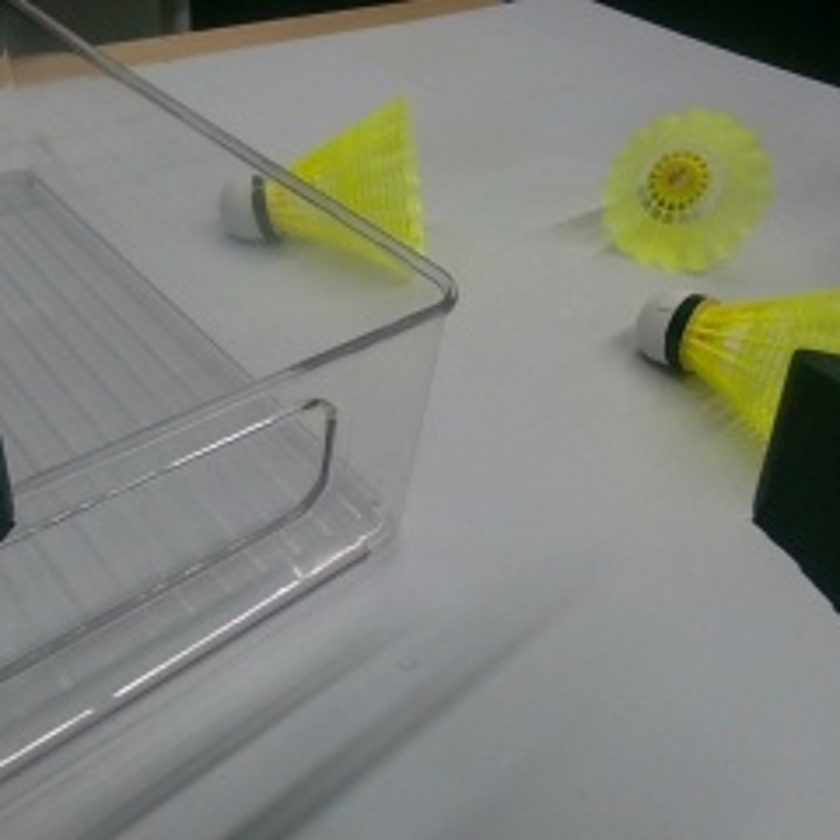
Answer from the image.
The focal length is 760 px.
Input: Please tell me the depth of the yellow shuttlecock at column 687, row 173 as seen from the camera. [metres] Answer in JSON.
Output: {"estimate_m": 0.315}
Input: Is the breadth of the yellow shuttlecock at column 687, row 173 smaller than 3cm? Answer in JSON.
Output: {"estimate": false}
